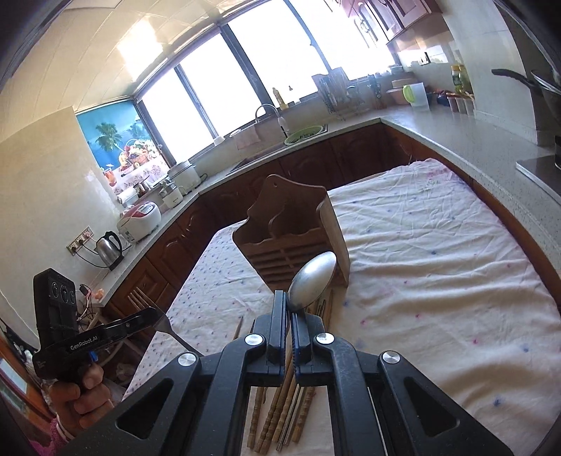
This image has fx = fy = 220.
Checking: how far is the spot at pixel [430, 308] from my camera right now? 8.8 in
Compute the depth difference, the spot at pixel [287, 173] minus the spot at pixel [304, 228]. 41.8 in
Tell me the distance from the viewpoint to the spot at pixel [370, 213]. 17.6 in
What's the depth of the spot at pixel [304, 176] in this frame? 54.7 in
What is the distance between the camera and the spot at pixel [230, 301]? 16.7 in
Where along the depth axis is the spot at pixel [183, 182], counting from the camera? 71.3 in
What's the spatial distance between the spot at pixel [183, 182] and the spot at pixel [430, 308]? 80.6 in
